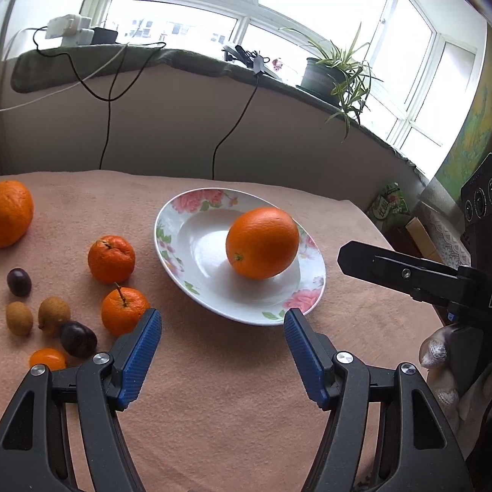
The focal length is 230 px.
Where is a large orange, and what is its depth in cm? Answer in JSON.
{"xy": [262, 243], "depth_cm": 18.4}
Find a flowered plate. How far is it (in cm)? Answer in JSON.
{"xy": [192, 226], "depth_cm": 24.3}
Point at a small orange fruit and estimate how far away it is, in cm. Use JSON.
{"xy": [110, 258], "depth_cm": 16.6}
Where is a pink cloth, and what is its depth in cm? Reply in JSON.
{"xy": [222, 416], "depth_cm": 13.1}
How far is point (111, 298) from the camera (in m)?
0.146
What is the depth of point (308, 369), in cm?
8.0
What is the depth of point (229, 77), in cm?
35.2
